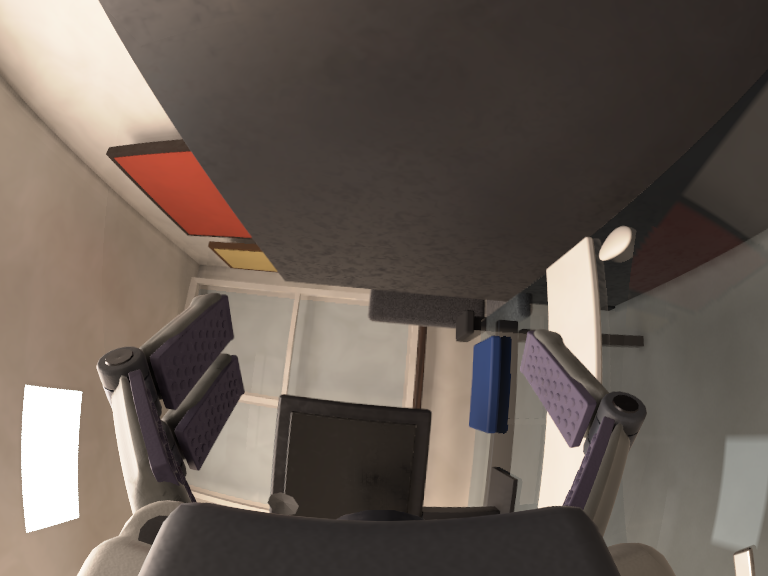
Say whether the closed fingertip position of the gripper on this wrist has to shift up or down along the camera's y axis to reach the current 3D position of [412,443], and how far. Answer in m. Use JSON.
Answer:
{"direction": "down", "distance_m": 0.364}

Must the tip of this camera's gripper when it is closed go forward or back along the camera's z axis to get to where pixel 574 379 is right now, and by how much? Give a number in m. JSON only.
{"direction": "back", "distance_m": 0.033}

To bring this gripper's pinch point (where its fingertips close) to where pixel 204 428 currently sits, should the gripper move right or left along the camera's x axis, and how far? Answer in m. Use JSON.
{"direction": "left", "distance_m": 0.057}

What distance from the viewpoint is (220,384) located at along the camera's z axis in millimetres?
117

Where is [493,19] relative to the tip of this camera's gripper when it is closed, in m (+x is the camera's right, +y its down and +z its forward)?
(0.140, -0.365, 0.220)

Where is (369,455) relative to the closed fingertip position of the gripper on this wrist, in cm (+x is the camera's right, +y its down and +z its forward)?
(-3.5, 39.2, 69.7)

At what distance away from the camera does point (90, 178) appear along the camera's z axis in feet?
5.396

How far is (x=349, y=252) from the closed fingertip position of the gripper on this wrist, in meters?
1.052

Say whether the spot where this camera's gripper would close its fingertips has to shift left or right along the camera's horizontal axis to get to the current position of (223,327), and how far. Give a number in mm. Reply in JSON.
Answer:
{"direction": "left", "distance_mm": 57}

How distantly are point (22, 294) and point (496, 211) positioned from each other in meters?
2.222

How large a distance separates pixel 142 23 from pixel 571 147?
0.745m

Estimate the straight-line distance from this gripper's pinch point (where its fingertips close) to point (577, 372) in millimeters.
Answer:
70

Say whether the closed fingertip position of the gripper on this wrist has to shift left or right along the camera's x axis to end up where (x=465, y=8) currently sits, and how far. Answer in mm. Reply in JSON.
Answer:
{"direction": "right", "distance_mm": 102}

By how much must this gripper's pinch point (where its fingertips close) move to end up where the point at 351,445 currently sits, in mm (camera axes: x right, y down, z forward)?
(-80, 368, 704)

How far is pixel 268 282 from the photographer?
10.739 ft

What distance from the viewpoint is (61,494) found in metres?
1.319

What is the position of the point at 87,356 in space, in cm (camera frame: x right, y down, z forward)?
(-194.2, 44.9, 175.7)

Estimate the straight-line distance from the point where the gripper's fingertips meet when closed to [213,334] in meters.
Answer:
0.060

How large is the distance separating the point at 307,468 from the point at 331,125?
0.783 metres

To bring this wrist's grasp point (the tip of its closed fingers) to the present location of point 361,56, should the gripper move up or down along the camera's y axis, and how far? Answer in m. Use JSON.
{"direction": "up", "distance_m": 0.355}
